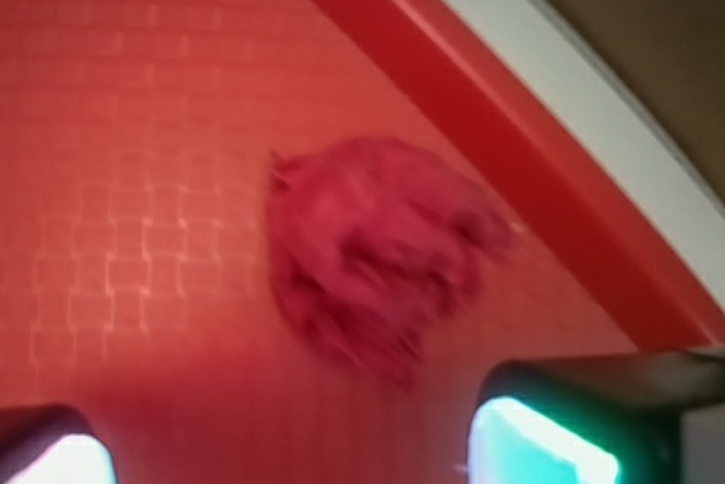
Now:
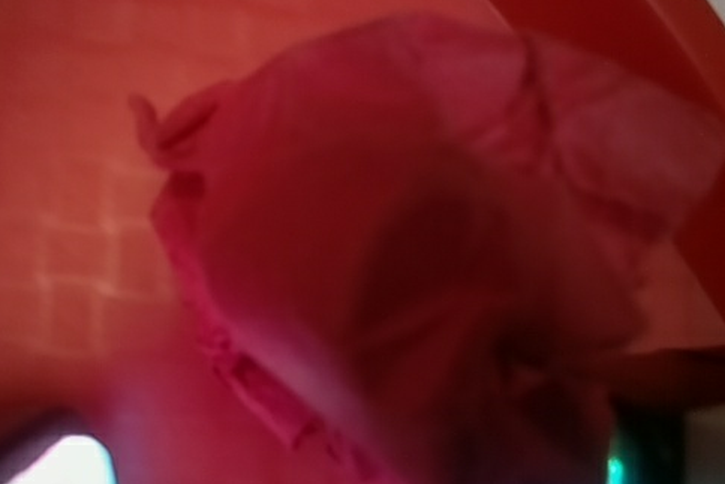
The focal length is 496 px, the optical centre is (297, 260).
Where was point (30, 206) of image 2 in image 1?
[71, 142]
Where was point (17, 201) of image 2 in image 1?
[63, 140]
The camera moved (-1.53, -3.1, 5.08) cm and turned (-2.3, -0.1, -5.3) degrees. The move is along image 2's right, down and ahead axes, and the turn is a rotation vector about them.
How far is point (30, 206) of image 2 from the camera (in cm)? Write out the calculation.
In image 1: (71, 142)
Lens distortion: small
Corrected for the turn = (71, 142) rotated by (2.3, 0.1, 5.3) degrees = (82, 100)
Parallax in y = 100 - 206 = -106 px
Pixels from centre = 100 - 260 = -160 px
Depth = (focal length * move down - pixels from centre * move ahead) / parallax = (496 * (-3.1) - (-160) * 5.08) / (-106) = (-1537.6 - (-812.8)) / (-106) = -724.8 / (-106) = 6.8 cm
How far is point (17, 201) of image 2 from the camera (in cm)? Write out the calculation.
In image 1: (63, 140)
Lens distortion: too large to triangulate
Estimated depth ~ 6.6 cm
